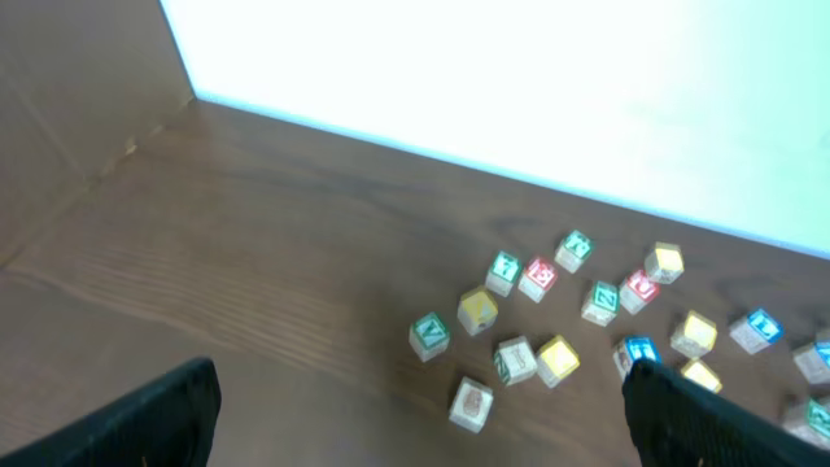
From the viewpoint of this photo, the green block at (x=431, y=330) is 42.5 centimetres away.
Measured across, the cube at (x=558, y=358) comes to 4.2 centimetres.
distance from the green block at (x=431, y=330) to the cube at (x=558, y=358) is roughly 12.9 centimetres
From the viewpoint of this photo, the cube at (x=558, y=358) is 41.8 centimetres away.
